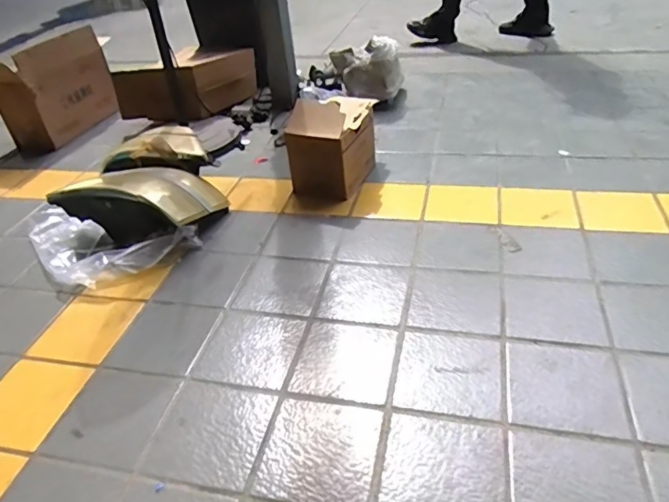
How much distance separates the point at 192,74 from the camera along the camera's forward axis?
1820 millimetres

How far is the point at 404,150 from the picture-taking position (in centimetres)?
168.5

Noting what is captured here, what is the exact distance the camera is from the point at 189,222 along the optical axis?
1.36 meters

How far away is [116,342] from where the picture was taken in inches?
44.69

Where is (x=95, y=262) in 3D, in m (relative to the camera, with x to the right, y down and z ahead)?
(-0.592, 0.027, 1.271)

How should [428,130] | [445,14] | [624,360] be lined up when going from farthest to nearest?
[445,14] → [428,130] → [624,360]

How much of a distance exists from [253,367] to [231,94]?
1333mm

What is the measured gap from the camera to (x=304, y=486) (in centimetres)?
84.0

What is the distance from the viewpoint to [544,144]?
5.401 ft

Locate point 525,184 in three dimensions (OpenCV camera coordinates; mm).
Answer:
(558, -194, 1498)

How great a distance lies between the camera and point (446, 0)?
2.56m

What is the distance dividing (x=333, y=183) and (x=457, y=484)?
890mm

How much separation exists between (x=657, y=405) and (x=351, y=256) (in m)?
0.71

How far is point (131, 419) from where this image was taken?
38.49 inches

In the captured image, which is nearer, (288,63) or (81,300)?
(81,300)

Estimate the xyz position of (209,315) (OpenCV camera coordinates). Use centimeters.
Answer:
(-28.4, 14.7, 116.6)

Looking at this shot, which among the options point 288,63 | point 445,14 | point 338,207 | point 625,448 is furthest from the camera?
point 445,14

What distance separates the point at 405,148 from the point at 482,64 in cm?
81.8

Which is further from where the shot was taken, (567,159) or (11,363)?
(567,159)

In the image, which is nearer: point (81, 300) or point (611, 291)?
point (611, 291)

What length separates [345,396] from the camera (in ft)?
3.17

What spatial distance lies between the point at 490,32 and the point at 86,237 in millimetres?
2201

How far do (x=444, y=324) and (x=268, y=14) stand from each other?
136.6cm
